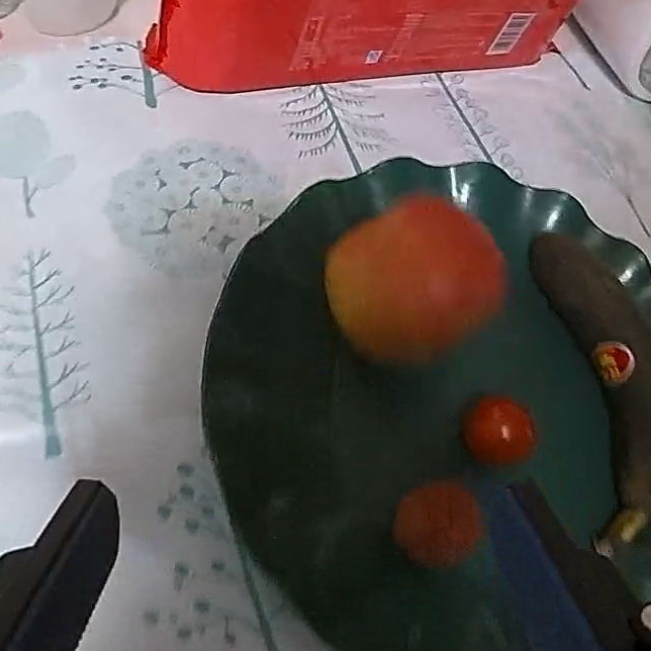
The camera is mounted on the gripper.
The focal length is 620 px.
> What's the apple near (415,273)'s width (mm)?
approximately 66 mm
